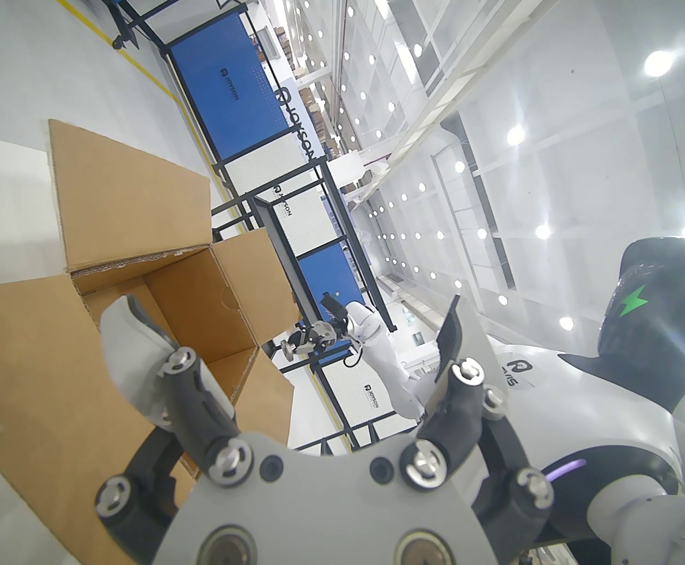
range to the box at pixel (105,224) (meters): 0.23
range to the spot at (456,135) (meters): 5.05
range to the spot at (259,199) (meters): 1.16
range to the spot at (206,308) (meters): 0.45
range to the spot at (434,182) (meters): 5.61
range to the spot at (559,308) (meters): 4.52
